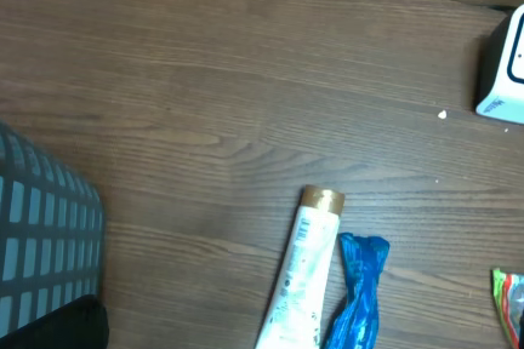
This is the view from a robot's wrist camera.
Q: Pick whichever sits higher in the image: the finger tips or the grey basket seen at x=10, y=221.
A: The grey basket seen at x=10, y=221 is higher in the image.
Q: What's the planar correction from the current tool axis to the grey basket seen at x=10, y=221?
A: The gripper should go 183 mm to the left and 57 mm down.
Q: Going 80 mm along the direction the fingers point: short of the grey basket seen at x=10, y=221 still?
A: Yep
